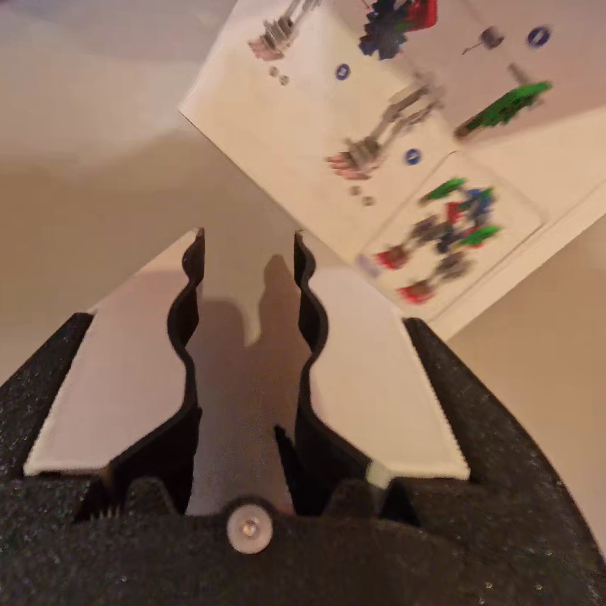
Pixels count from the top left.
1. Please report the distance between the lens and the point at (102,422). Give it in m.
0.066 metres
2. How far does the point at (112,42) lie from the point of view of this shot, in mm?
222 millimetres
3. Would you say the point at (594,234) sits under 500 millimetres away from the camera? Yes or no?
yes
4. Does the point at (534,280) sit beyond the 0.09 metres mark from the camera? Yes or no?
yes
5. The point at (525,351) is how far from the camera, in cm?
19.9 centimetres
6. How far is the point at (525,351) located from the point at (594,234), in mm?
71 millimetres
